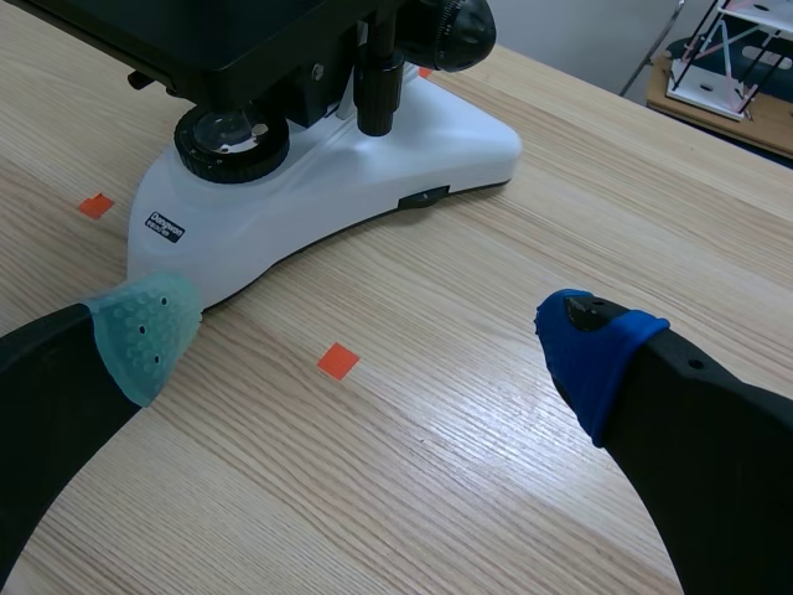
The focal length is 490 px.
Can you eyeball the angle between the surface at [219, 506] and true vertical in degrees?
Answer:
90°
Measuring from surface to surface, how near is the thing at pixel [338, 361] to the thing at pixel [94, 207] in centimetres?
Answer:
19.5 cm
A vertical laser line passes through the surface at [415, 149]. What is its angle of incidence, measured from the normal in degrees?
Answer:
22°
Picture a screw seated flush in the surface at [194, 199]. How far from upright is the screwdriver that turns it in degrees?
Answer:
30°
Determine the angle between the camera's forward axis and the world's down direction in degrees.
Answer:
32°
